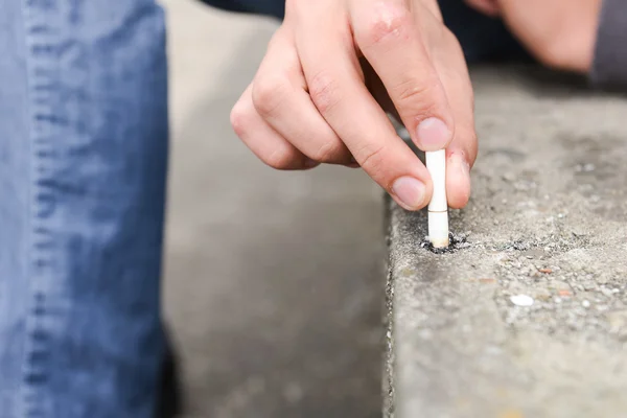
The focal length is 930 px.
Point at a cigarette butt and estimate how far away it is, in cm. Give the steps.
Location: (438, 200)
Opposite edges: (437, 151), (439, 247)
Size in the image = sqrt((439 - 437)^2 + (247 - 151)^2) = 96 px
True size ≈ 3.8 cm
Distance from the camera = focal length * true size / size in the image = 930 * 3.8 / 96 = 36.8 cm
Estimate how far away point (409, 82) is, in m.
0.356
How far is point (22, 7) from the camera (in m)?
0.455
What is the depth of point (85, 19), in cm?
47.1
